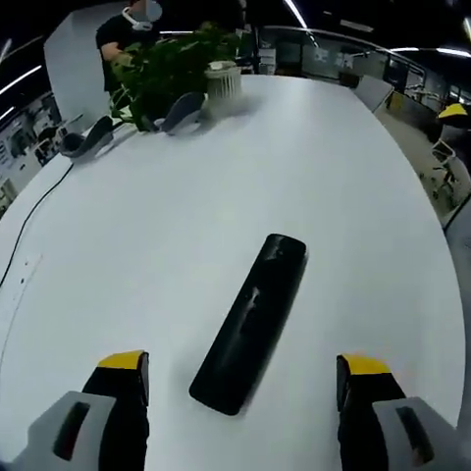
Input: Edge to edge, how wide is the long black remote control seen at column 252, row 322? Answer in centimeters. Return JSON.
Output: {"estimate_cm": 4.2}
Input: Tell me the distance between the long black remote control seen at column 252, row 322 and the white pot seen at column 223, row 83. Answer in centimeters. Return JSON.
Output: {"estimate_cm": 47.5}
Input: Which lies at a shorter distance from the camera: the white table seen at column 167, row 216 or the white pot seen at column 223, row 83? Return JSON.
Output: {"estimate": "white table"}
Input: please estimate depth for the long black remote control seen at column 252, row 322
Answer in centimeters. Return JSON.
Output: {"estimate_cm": 14.0}
